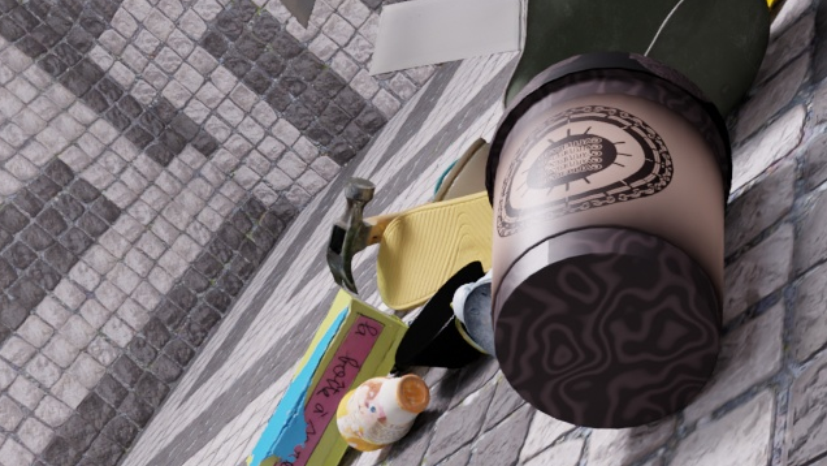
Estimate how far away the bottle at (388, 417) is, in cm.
111.5
